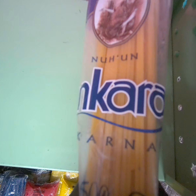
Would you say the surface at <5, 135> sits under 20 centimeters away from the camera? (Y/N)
Y

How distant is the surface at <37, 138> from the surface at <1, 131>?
3.8 centimeters

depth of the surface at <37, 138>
12.7 centimeters

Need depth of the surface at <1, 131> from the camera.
13.3 centimeters

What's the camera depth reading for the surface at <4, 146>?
13.0 centimeters

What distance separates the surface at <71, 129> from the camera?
12.6 centimeters

